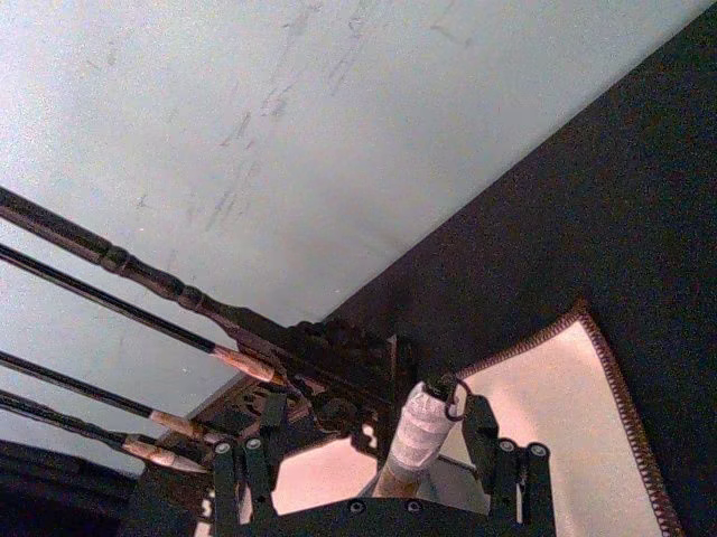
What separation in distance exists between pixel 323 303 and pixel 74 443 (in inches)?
28.50

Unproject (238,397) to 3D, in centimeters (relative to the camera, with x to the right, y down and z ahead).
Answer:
(-8.3, 9.1, 30.9)

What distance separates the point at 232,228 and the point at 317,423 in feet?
0.77

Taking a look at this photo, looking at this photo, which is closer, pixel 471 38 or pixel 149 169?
pixel 471 38

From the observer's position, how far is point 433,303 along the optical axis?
339 mm

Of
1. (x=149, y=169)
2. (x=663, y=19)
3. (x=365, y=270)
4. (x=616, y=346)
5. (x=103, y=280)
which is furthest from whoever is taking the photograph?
(x=103, y=280)

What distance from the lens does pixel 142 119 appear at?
34.1cm

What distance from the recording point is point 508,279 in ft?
0.93

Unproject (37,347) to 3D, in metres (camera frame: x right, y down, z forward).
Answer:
(-0.447, 0.110, 0.613)

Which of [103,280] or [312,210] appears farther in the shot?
[103,280]

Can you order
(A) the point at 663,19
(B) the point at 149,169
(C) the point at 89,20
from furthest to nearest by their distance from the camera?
(B) the point at 149,169
(C) the point at 89,20
(A) the point at 663,19

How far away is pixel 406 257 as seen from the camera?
1.341 ft

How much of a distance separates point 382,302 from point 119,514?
0.91 m

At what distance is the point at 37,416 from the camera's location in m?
0.35

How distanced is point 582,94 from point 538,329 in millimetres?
173

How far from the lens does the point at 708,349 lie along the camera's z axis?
0.562ft

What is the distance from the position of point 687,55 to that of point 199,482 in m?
0.49

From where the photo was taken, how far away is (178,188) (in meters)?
0.39

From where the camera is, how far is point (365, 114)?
1.068 feet

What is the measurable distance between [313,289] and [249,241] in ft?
0.29

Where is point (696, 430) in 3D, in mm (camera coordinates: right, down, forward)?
(126, 60, 162)

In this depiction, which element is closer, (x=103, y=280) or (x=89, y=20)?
(x=89, y=20)

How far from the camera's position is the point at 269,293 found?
0.49m
